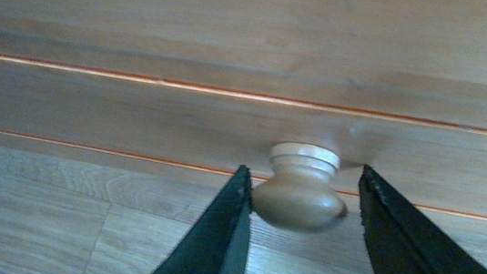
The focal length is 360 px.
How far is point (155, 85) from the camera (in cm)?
7.7
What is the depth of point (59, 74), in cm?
8.0
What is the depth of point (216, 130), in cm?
9.4
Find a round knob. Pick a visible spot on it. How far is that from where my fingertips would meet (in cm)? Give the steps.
Where the fingertips would meet: pixel (298, 175), depth: about 10.0 cm
Round knob: pixel (299, 191), depth: about 8.4 cm
Forward = object depth - fingertip depth = 8.4 - 10.0 = -1.6 cm
Right of the fingertips: about -0.1 cm
Down from the fingertips: about 0.0 cm
Distance = sqrt(forward^2 + right^2 + down^2) = sqrt((-1.6)^2 + (-0.1)^2 + 0.0^2) = 1.6 cm
